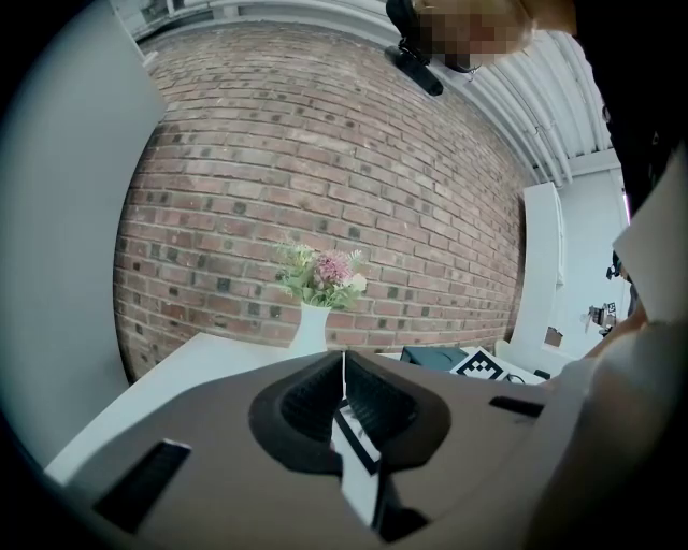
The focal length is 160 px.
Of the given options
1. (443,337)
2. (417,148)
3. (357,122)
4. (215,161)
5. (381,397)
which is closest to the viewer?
(381,397)

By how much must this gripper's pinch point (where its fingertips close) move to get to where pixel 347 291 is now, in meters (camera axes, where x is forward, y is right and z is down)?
(0.190, -0.003, -0.018)

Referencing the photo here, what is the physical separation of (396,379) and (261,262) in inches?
19.19

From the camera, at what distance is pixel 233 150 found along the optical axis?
39.8 cm

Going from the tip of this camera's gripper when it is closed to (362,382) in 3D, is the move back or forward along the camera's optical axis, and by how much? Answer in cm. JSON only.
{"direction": "back", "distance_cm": 3.0}

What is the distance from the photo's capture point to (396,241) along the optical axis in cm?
57.6

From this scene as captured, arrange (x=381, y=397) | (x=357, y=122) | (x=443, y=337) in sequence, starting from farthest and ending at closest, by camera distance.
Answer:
(x=443, y=337) > (x=357, y=122) > (x=381, y=397)

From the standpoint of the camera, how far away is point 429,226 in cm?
61.8

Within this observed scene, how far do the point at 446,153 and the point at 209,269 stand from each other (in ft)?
3.716

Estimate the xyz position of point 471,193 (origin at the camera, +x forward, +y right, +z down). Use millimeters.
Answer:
(696, 682, -428)

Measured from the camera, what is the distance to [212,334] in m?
0.424

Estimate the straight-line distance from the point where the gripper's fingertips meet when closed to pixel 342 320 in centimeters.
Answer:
44.3

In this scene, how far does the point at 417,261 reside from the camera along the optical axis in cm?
61.0

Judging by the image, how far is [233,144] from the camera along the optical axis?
39.4cm

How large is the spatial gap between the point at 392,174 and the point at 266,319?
0.686 meters

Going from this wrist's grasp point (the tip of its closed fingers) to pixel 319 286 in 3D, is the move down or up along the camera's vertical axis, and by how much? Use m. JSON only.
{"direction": "up", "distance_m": 0.029}

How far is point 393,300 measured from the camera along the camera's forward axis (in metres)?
0.591

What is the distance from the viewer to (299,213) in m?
0.477

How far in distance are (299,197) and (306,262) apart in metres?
0.289

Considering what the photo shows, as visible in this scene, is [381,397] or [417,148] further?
[417,148]

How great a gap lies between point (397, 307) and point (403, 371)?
0.560 metres

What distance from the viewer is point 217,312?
0.426 m

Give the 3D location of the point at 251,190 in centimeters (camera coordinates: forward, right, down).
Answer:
(43.0, -29.0, -25.5)

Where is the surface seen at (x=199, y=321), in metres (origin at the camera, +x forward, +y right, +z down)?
(0.409, -0.470, 0.158)

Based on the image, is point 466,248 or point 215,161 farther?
point 466,248

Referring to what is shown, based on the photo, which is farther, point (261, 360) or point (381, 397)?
point (261, 360)

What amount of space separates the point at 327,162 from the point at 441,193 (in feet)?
1.692
